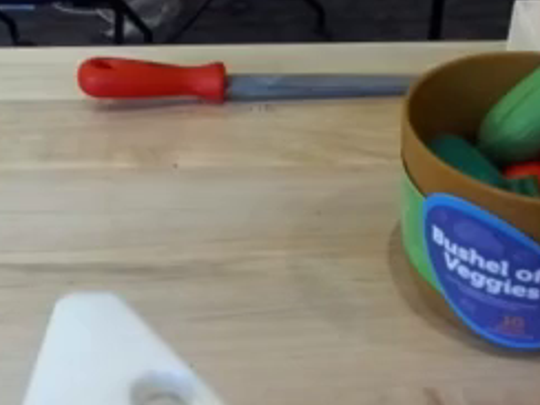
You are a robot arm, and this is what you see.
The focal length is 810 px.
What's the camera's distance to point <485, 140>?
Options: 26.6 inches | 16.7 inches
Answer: 16.7 inches
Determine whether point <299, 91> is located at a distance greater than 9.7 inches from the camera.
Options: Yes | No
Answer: Yes
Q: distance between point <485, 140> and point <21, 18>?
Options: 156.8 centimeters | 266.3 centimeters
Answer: 266.3 centimeters
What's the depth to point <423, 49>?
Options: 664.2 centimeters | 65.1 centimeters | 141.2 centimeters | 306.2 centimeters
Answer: 65.1 centimeters
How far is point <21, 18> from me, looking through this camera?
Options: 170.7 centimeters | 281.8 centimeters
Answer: 281.8 centimeters
